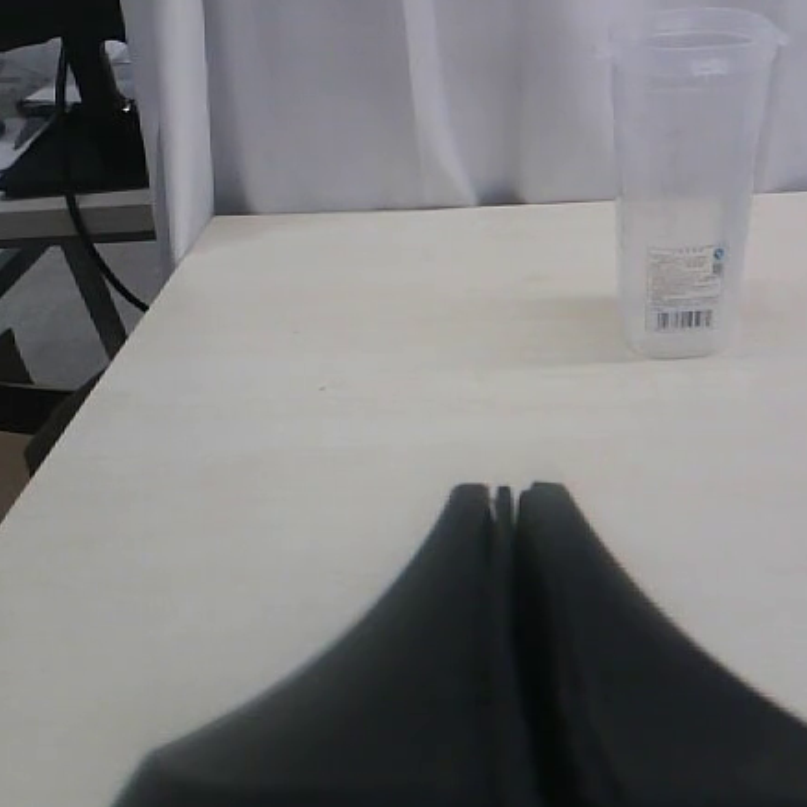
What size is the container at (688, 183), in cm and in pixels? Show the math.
Physical size: about 18.3 cm
Edge pixels: (649, 356), (704, 10)
Apparent size = sqrt((704 - 649)^2 + (356 - 10)^2) = 350 px
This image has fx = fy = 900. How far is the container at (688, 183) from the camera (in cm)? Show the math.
Depth = focal length * physical size / apparent size = 900 * 18.3 / 350 = 47.1 cm
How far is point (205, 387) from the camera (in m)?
0.497
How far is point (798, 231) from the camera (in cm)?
62.9
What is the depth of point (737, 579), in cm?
36.4
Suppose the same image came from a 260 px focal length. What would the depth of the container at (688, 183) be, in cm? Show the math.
Depth = focal length * physical size / apparent size = 260 * 18.3 / 350 = 13.6 cm
